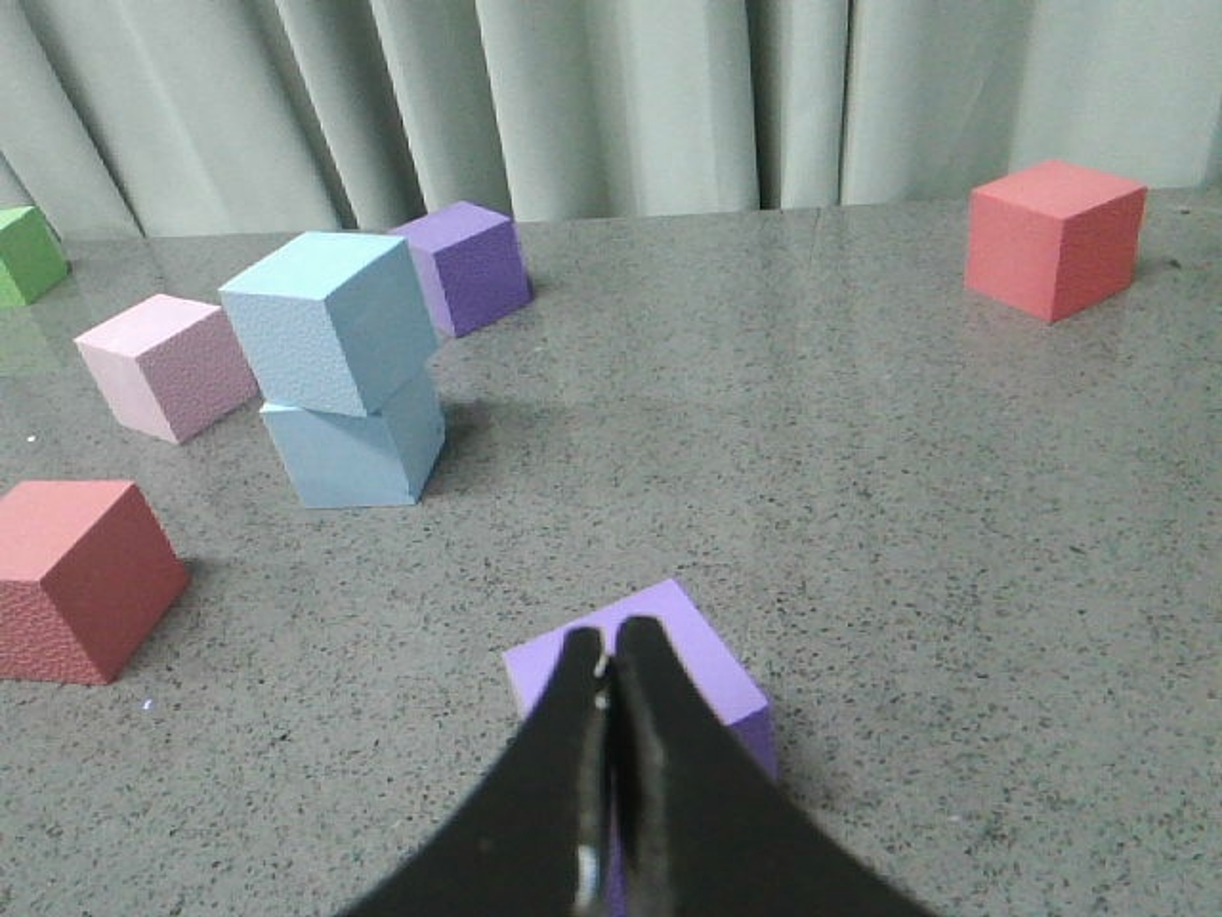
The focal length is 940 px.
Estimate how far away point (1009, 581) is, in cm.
36.4
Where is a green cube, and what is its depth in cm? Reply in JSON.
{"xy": [31, 258], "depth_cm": 76.5}
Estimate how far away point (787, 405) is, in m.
0.483
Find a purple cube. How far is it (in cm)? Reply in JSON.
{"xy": [464, 247], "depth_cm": 57.9}
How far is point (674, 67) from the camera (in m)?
0.659
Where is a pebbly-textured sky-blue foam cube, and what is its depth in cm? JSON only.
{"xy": [329, 316], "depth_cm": 38.9}
